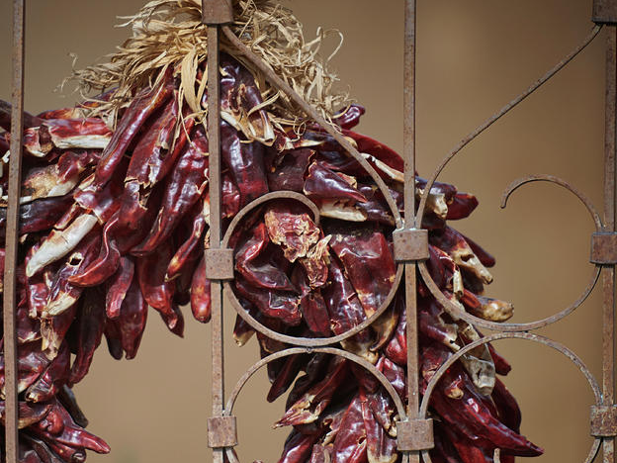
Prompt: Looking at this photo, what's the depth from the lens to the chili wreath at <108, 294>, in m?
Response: 1.095 m

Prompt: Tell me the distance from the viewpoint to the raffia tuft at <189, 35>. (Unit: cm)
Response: 109.1 cm

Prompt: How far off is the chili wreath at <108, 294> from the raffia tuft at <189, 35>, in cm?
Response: 17.5 cm

